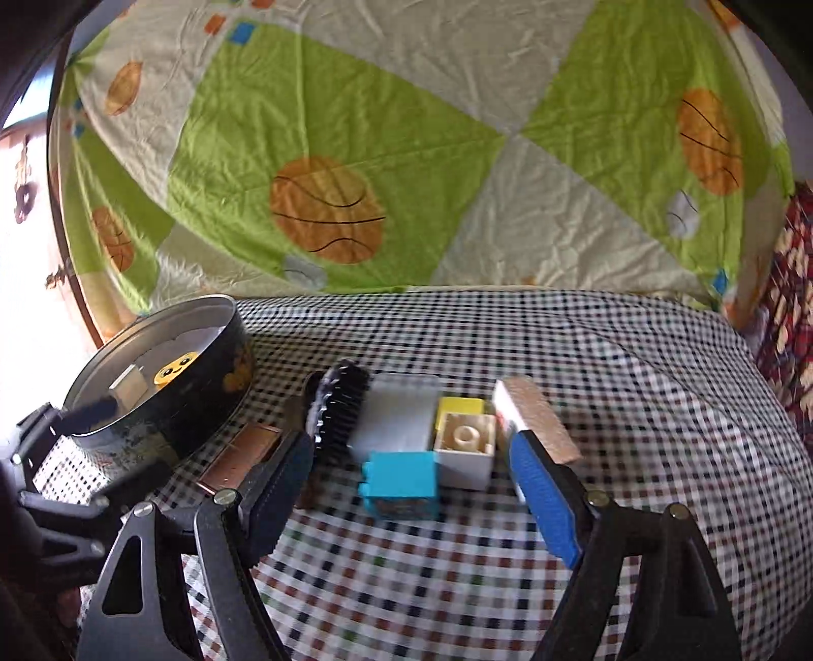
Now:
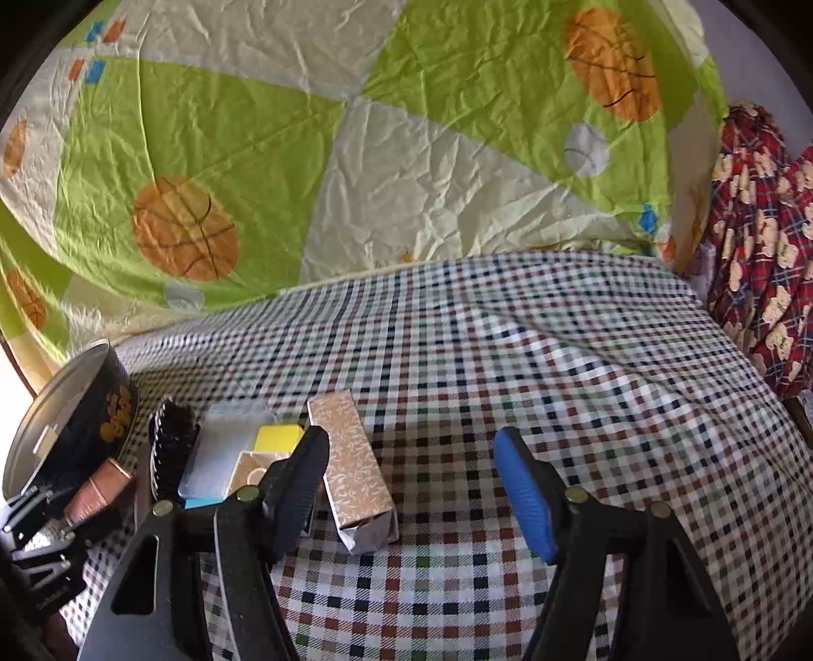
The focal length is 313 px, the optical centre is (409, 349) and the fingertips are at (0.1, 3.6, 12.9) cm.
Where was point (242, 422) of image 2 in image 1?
[413, 392]
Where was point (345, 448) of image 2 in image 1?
[539, 416]
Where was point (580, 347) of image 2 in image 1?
[667, 375]
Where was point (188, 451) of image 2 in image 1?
[357, 410]
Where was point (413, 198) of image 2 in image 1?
[547, 231]
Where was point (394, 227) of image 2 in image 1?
[526, 252]
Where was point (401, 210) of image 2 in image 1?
[535, 240]
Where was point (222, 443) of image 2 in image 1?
[394, 406]
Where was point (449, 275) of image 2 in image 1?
[567, 303]
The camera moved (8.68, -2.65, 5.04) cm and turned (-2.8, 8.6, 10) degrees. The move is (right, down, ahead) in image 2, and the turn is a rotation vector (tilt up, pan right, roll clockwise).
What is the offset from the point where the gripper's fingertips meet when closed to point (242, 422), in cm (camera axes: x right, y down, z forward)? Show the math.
Same point in image 1: (413, 392)
Lens distortion: too large to triangulate
Depth ≈ 18.3 cm
Right of the camera ≈ -11.1 cm
Down from the camera ≈ 4.9 cm
Offset = (right, down, depth) - fingertips = (-11.1, 4.9, 18.3) - (0.1, 3.6, 12.9) = (-11.2, 1.3, 5.4) cm
Between the fingers? no
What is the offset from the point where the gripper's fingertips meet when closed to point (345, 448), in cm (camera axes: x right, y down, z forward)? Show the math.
Same point in image 1: (539, 416)
Lens distortion: too large to triangulate
Depth ≈ 13.7 cm
Right of the camera ≈ -3.0 cm
Down from the camera ≈ 4.6 cm
Offset = (right, down, depth) - fingertips = (-3.0, 4.6, 13.7) - (0.1, 3.6, 12.9) = (-3.1, 1.0, 0.8) cm
Between the fingers? maybe
